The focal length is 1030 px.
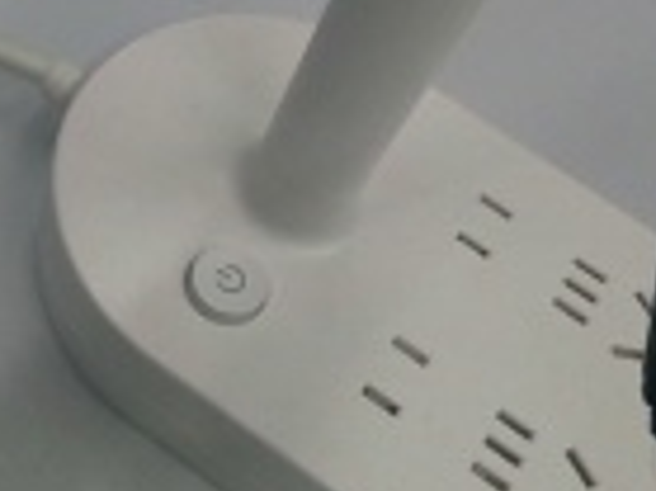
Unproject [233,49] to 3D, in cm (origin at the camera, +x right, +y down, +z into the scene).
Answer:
(-2.2, -4.4, 22.9)

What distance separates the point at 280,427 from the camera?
0.188 m

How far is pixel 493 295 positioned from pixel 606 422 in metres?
0.032

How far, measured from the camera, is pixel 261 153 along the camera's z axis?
0.661 feet

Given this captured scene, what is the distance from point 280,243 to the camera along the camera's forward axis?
0.206 m

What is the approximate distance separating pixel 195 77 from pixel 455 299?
7.3 centimetres

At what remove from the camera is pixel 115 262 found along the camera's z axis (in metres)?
0.193

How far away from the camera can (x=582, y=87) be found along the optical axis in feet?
0.999

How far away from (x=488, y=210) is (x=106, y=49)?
104 mm

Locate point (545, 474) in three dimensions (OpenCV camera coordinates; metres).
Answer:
(0.040, 0.042, 0.201)

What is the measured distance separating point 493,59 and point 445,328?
11.5 cm

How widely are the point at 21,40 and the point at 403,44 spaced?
0.414ft

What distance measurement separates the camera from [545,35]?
0.310 m

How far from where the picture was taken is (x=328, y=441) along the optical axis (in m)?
0.190

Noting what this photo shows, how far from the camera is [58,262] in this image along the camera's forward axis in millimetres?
197

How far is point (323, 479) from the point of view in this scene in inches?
7.34

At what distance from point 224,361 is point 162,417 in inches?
0.78

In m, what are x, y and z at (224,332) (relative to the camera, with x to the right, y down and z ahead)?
(-0.020, 0.016, 0.194)
